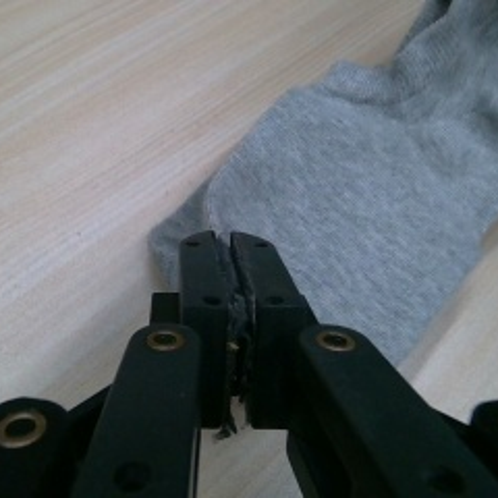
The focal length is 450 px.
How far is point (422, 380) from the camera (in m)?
0.137
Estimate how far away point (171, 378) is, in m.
0.061
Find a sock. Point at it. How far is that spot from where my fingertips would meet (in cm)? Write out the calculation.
Where the fingertips would meet: pixel (223, 279), depth ≈ 11.4 cm
Sock: pixel (380, 164), depth ≈ 14.6 cm
Ahead = object depth - fingertip depth = 14.6 - 11.4 = 3.2 cm
Right of the fingertips ≈ 5.4 cm
Down from the fingertips ≈ -3.5 cm
Distance = sqrt(ahead^2 + right^2 + down^2) = sqrt(3.2^2 + 5.4^2 + (-3.5)^2) = 7.2 cm
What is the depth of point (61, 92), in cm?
17.8
